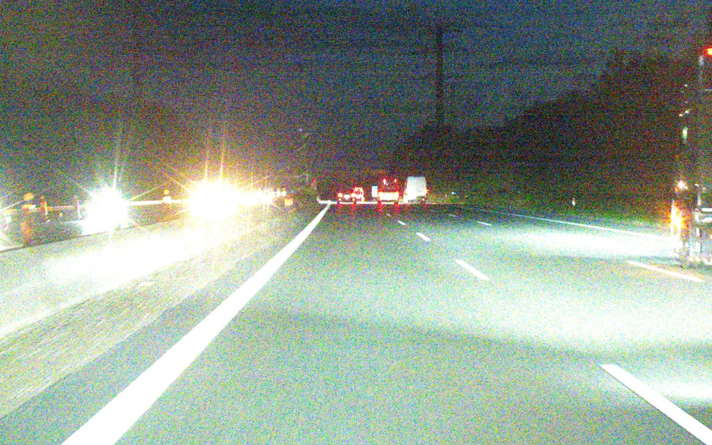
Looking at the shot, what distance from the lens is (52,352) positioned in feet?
43.7

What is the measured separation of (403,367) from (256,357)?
54.3 inches

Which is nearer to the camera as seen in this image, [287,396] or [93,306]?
[287,396]

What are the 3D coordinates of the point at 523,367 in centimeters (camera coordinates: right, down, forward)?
(142, 122, 1257)

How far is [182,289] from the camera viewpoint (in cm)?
2091

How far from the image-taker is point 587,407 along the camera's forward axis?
10.2 m

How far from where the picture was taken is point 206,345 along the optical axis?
13.9 metres

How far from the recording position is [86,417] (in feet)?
31.7

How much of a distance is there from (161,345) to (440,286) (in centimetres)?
883

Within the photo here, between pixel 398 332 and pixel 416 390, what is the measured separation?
4.07 meters

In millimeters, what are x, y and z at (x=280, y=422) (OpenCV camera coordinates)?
(-479, 1259, 9445)

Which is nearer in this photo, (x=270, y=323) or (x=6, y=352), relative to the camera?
(x=6, y=352)

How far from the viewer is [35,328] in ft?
51.1

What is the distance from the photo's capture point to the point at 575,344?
14184 millimetres

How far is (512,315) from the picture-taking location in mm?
17242

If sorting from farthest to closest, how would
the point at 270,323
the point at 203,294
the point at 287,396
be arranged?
the point at 203,294
the point at 270,323
the point at 287,396

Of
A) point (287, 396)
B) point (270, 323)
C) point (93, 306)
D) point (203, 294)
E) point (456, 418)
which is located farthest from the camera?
point (203, 294)

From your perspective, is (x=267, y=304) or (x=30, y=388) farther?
(x=267, y=304)

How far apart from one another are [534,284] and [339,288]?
327cm

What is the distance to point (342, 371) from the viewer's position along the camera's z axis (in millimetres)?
12201

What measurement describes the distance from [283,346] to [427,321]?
304 centimetres

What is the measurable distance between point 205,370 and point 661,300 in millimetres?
9206

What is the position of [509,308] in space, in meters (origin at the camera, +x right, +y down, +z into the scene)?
(1.89, 1.06, 18.27)
